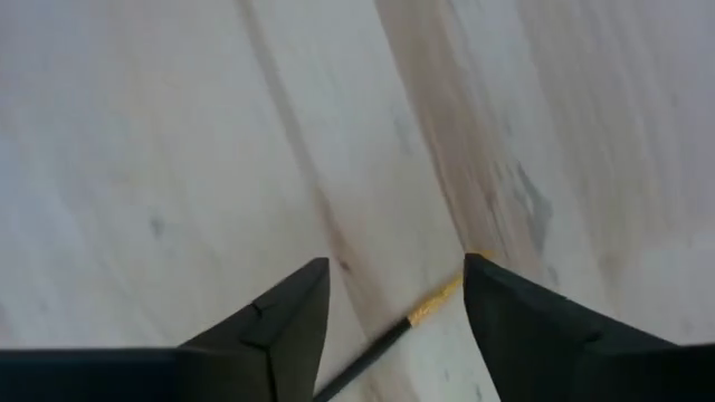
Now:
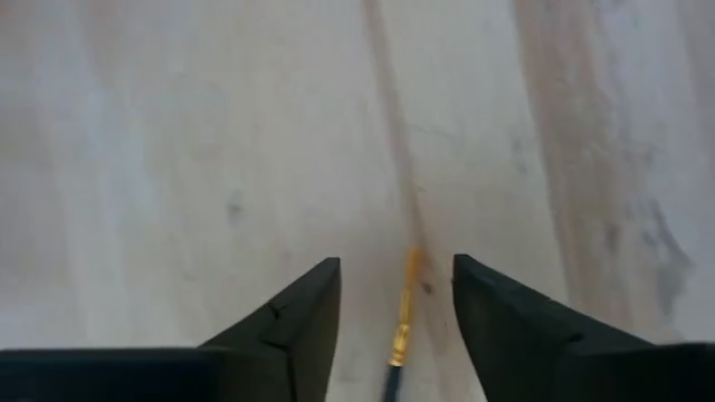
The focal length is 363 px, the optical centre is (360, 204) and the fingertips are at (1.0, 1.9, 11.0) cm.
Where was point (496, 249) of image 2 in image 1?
[398, 224]
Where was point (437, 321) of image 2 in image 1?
[355, 289]
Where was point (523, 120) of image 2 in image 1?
[400, 98]
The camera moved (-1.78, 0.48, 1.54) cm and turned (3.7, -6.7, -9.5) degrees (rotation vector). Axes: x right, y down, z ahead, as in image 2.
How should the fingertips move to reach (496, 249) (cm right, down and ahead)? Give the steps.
Match in image 1: (398, 224)
Lens distortion: small
With the camera's turn undone = (398, 224) rotated by (-3.7, 6.7, 9.5) degrees = (436, 258)
Parallax in x = 436 − 496 = -60 px
Pixels from centre = 436 − 360 = 76 px
Depth = (focal length × move right − pixels from centre × move ahead) / parallax = (363 × (-1.78) − 76 × 1.54) / (-60) = (-646.14 − 117.04) / (-60) = -763.18 / (-60) = 12.7 cm
Right of the camera = (x − centre x) × depth / focal length = (496 − 360) × 12.7 / 363 = 4.8 cm
Down from the camera = (y − centre y) × depth / focal length = (249 − 204) × 12.7 / 363 = 1.6 cm
From the fingertips = (right, down, depth) − fingertips = (4.8, 1.6, 12.7) − (1.0, 1.9, 11.0) = (3.8, -0.3, 1.7) cm
Between the fingers? no
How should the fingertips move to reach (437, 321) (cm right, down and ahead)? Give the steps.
Match in image 1: (355, 289)
Lens distortion: small
With the camera's turn undone = (355, 289) rotated by (-3.7, 6.7, 9.5) degrees = (381, 316)
Parallax in x = 381 − 437 = -56 px
Pixels from centre = 381 − 360 = 21 px
Depth = (focal length × move right − pixels from centre × move ahead) / parallax = (363 × (-1.78) − 21 × 1.54) / (-56) = (-646.14 − 32.34) / (-56) = -678.48 / (-56) = 12.1 cm
Right of the camera = (x − centre x) × depth / focal length = (437 − 360) × 12.1 / 363 = 2.6 cm
Down from the camera = (y − centre y) × depth / focal length = (321 − 204) × 12.1 / 363 = 3.9 cm
From the fingertips = (right, down, depth) − fingertips = (2.6, 3.9, 12.1) − (1.0, 1.9, 11.0) = (1.6, 2.0, 1.1) cm
Between the fingers? no
